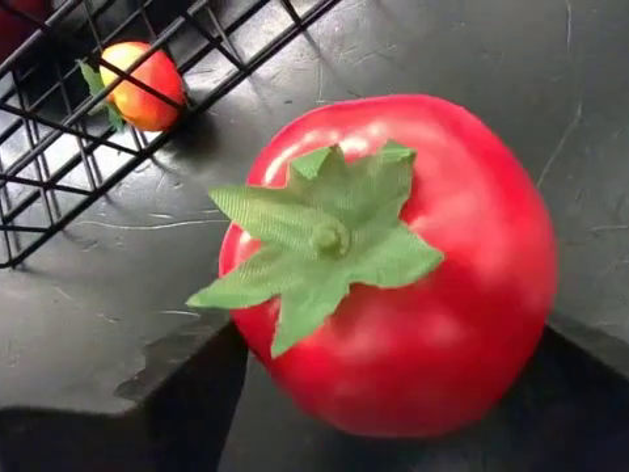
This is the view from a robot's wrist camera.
Tell me which of the spot at <233, 39> and the spot at <381, 154> sits nearer to the lens.
Answer:
spot at <381, 154>
nearer the camera? the spot at <336, 151> or the spot at <182, 38>
Answer:
spot at <336, 151>
does the spot at <67, 329> sit further than 9 cm away from the lens
Reply YES or NO.
Answer:
YES
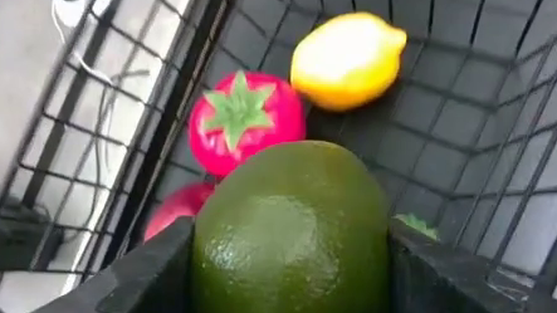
Tell me which of the spot at <20, 76> and the spot at <531, 215> sits nearer to the lens.
Answer:
spot at <531, 215>
nearer the camera? the spot at <141, 293> or the spot at <440, 3>
Answer:
spot at <141, 293>
does the spot at <480, 297> sit further than 10 cm away from the lens
Reply YES or NO.
Answer:
NO
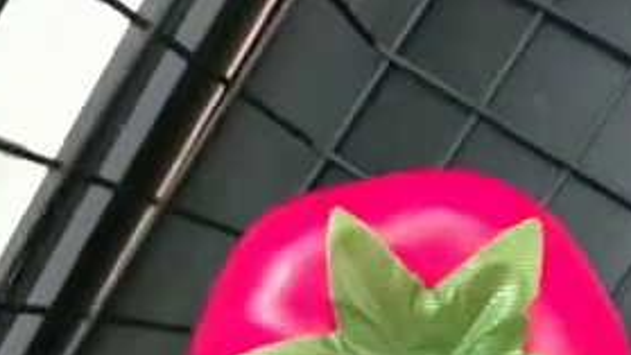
Tell me which of the spot at <265, 93> and the spot at <265, 220> sits nearer to the lens.
Answer:
spot at <265, 220>
does the spot at <403, 91> sit further than 40 cm away from the lens
Reply YES or NO.
Answer:
NO
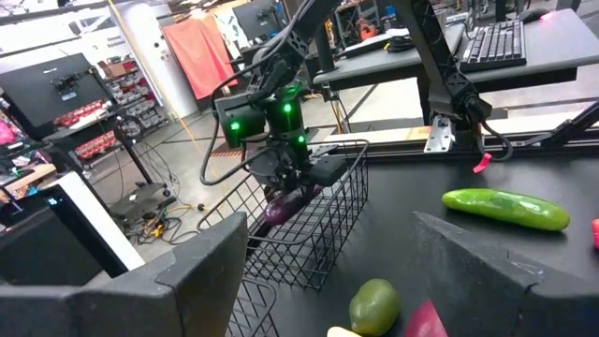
Tell me which of the spot at <169, 58> and the spot at <375, 62> sits nearer to the lens.
Answer:
spot at <375, 62>
does the spot at <262, 247> sit further than 47 cm away from the lens
Reply YES or NO.
Answer:
YES
